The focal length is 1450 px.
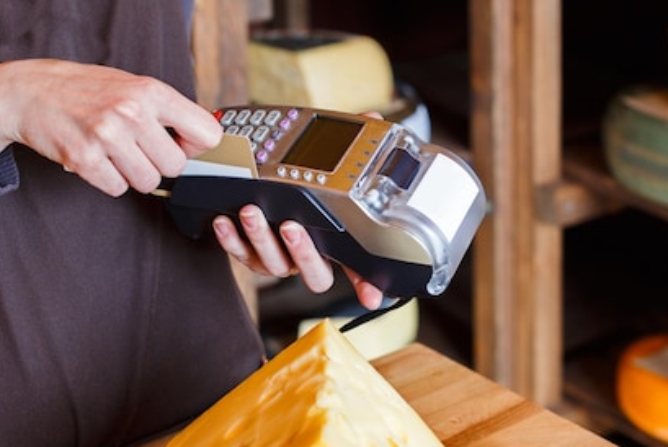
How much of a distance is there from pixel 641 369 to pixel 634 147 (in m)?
0.38

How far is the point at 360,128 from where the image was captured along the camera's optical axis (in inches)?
40.8

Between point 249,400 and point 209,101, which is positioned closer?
point 249,400

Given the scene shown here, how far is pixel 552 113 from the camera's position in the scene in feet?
7.88

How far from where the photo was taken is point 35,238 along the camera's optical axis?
1128 millimetres

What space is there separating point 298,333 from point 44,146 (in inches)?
52.7

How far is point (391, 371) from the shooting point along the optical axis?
1.17 meters

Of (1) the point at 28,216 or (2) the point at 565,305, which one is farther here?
(2) the point at 565,305

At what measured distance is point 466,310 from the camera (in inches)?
112

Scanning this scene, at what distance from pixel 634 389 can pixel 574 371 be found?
0.26 meters

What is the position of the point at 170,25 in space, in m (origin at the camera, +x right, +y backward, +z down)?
(-0.13, -1.18, -0.16)

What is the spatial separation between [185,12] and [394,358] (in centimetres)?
36

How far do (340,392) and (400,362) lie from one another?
328 mm

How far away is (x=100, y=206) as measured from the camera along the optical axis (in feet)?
3.77

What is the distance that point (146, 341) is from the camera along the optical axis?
1183 mm

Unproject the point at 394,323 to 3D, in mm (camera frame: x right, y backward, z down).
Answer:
(98, -2359, 163)

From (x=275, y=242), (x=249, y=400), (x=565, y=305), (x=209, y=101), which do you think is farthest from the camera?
(x=565, y=305)

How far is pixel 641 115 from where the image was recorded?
2214 millimetres

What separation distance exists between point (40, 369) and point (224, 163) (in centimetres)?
23

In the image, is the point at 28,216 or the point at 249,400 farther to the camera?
the point at 28,216

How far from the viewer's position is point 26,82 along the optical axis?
3.17ft

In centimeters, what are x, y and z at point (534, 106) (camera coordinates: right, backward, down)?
(33, -239, -19)

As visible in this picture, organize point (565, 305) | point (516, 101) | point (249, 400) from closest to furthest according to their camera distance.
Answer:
1. point (249, 400)
2. point (516, 101)
3. point (565, 305)
